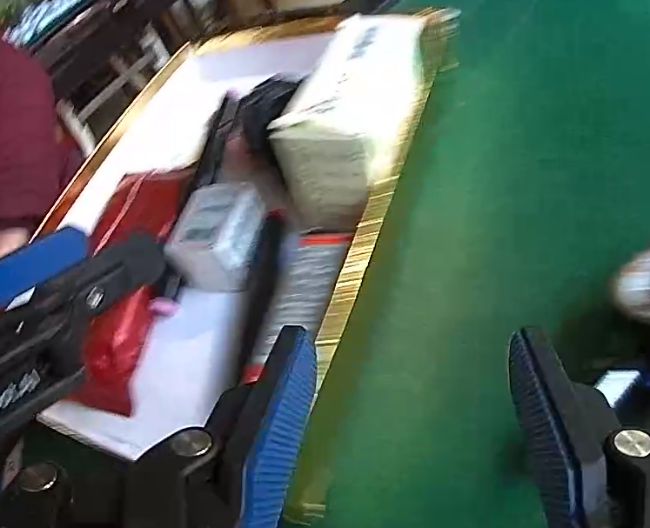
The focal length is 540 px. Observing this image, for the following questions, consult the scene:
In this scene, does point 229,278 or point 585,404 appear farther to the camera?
point 229,278

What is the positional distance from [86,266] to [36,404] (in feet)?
0.178

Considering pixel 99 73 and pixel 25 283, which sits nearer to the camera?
pixel 25 283

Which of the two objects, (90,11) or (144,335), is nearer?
(144,335)

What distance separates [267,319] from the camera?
0.236 metres

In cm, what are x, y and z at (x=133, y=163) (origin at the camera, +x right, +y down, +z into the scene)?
(-13.7, -6.8, 36.0)

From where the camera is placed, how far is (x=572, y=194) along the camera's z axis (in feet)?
0.740

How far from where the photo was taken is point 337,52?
24.0 cm

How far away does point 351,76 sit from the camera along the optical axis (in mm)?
224

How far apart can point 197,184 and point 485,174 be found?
15.2cm

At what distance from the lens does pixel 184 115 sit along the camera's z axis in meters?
0.394

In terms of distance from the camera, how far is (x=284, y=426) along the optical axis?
0.096 meters

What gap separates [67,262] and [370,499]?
0.147 metres

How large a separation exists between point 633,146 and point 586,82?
0.209ft

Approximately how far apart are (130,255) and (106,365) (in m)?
0.105

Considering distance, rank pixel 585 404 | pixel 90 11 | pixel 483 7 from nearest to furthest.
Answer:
1. pixel 585 404
2. pixel 483 7
3. pixel 90 11

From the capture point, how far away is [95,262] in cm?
15.6

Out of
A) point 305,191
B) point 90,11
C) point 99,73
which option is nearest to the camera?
point 305,191

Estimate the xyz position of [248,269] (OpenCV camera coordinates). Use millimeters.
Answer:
(-37, 3, 261)

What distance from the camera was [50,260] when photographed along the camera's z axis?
0.194 meters

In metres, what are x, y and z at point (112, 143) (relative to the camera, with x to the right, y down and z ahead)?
(-0.149, -0.079, 0.346)

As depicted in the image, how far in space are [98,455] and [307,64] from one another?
0.278 metres

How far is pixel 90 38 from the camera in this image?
1277 mm
